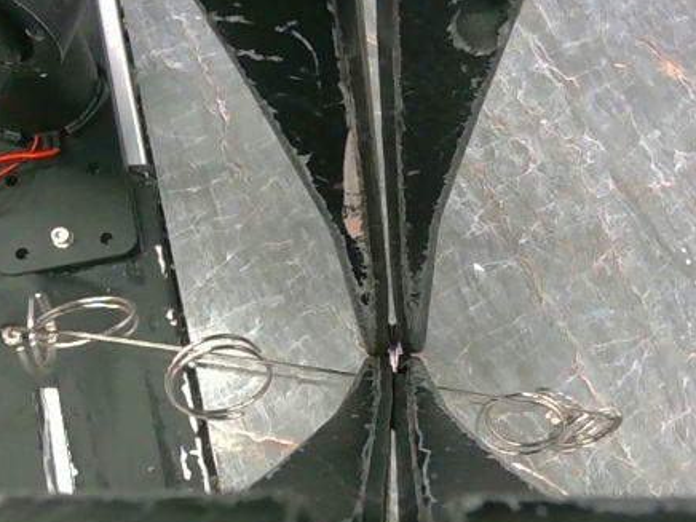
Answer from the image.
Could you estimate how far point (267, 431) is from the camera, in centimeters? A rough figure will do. Approx. 35 centimeters
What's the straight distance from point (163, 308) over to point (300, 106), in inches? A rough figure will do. Approx. 11 inches
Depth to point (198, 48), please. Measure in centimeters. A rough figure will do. Approx. 41 centimeters
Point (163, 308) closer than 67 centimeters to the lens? Yes
